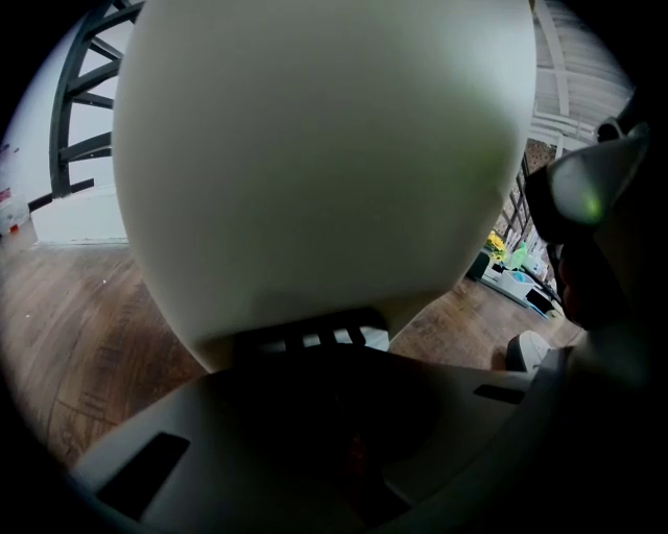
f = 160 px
Question: need distance point (x=457, y=300) to point (x=467, y=312)
In meters, please.
Answer: 0.039 m.

Question: Quick check: how far is point (x=448, y=341) from point (x=450, y=356)? In meters, please.
Answer: 0.028 m.

Question: From point (x=444, y=341), how far is point (x=423, y=316)? In meters, please.
Answer: 0.054 m.

Question: Point (x=444, y=341) is how far from the camera? In meters, please.
Answer: 0.202 m.

Question: Which is closer to where the photo was taken from, point (x=450, y=356) or point (x=423, y=316)?
Answer: Point (x=450, y=356).

Question: Which one's nearer, point (x=457, y=300) or point (x=448, y=341)?
Answer: Point (x=448, y=341).

Question: From this vantage point, how far off is point (x=467, y=312)? In meters, please.
Answer: 0.284 m.

